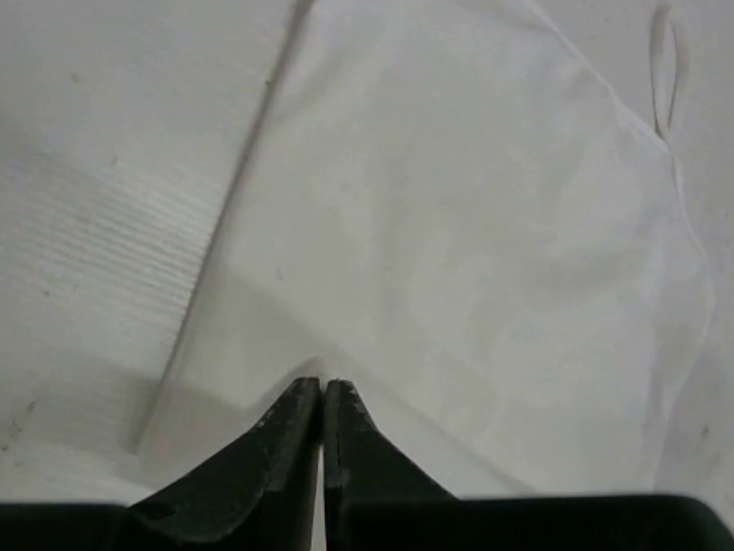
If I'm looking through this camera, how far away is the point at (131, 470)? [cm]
19.7 cm
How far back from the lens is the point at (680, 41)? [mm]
434 mm
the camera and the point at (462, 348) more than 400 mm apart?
no
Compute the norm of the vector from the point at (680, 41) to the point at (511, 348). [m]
0.259 m
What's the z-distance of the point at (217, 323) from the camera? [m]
0.218 m
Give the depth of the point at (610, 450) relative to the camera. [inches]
14.9 in
